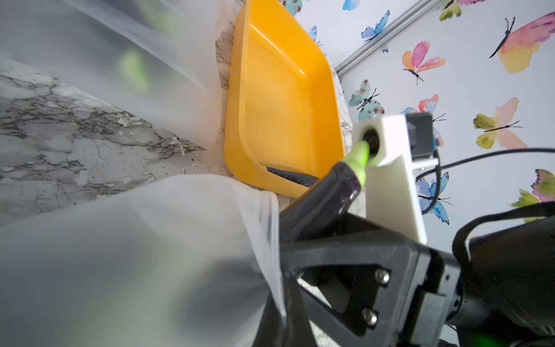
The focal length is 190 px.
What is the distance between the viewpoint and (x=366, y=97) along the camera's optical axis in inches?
28.76

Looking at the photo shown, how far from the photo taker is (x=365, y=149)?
0.123 metres

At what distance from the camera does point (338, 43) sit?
65.1 centimetres

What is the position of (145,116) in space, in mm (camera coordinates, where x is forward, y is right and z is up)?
(220, -153, 64)

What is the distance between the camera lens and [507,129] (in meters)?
0.497

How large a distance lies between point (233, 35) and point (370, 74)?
57.7cm

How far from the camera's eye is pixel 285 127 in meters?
0.398

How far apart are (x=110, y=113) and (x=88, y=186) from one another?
0.240 feet

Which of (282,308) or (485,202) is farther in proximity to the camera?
(485,202)

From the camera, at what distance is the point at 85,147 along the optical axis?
178mm

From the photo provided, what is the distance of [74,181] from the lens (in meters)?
0.167

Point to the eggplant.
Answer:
(324, 195)

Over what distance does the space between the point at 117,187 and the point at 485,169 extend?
2.590ft

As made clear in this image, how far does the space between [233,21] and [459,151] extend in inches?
26.32

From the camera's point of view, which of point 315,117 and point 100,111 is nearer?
point 100,111

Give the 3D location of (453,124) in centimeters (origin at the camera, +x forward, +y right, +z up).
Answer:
(56.9, 50.9, 14.3)

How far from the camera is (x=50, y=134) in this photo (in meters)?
0.165

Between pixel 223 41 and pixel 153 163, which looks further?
pixel 223 41
